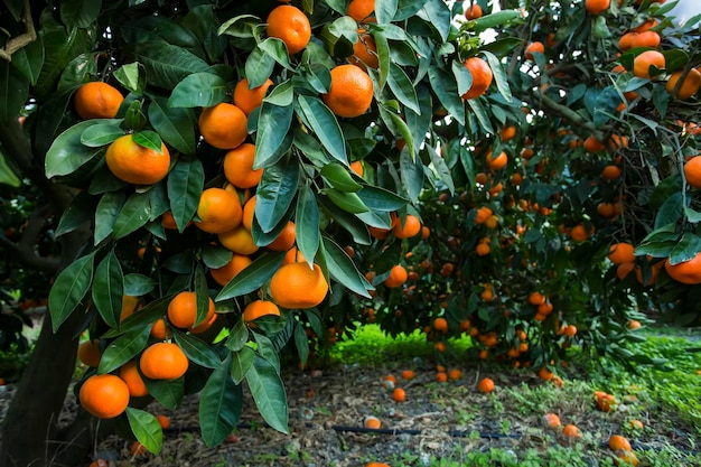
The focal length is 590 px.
### Determine the physical width of the green leaf seen at <220, 404>. A rough figure will do.
~45 mm

### the depth at the ripe orange seen at <137, 161>? A rough figure will do.
~566 mm

### If you measured the green leaf seen at <220, 404> with a tape, what would you get along its longest side? A rough figure will do.
~94 mm

### Estimate the actual length of the ripe orange seen at <137, 161>. A rough figure will do.
~63 mm

